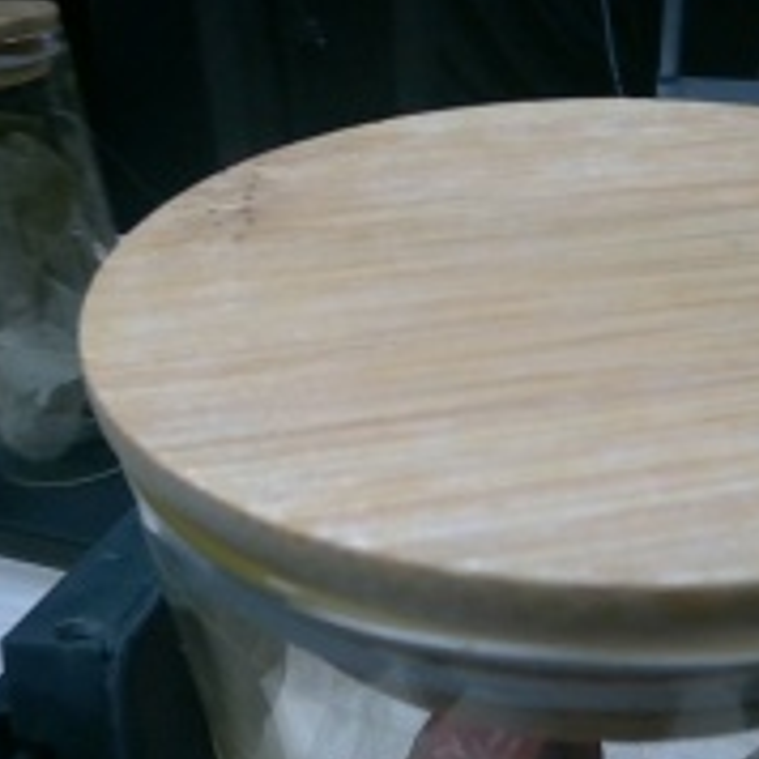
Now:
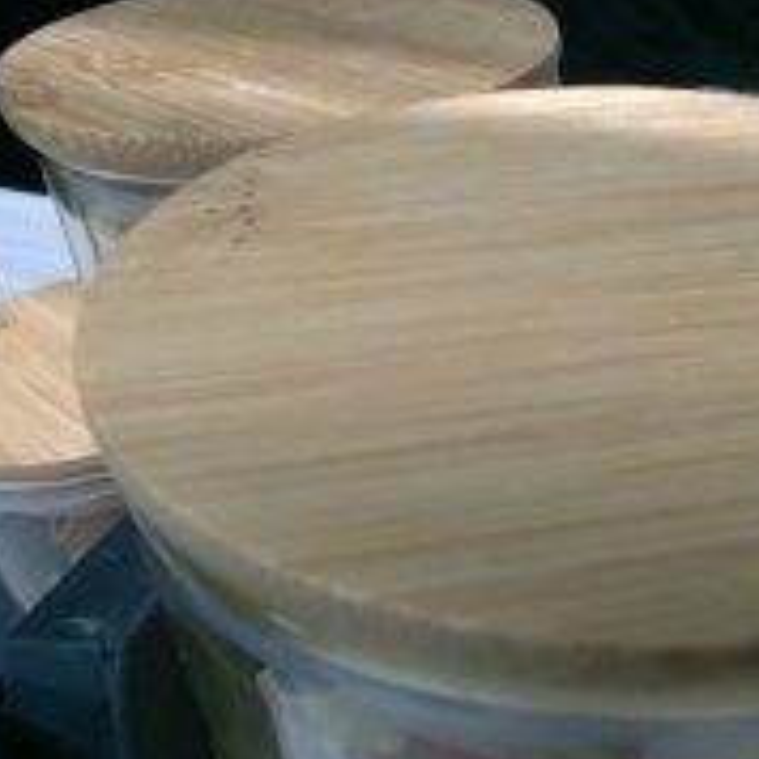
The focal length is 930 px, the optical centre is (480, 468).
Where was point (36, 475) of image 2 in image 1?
out of view
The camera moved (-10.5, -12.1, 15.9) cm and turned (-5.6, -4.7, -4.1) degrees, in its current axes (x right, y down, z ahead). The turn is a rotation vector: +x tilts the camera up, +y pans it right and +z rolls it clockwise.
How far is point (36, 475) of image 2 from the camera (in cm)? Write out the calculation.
In image 1: out of view, so can't triangulate
Depth ≈ 15.8 cm
